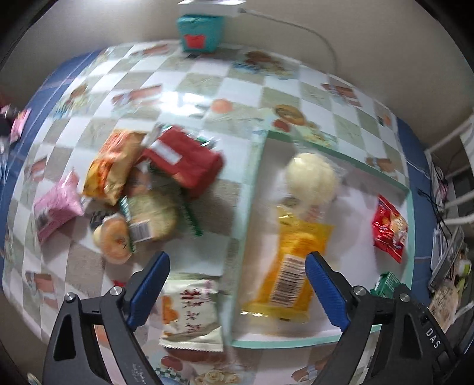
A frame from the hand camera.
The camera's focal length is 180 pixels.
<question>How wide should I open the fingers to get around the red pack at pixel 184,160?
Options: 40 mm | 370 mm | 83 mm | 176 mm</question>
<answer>40 mm</answer>
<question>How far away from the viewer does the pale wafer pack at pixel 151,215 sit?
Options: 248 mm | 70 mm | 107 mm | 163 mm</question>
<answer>163 mm</answer>
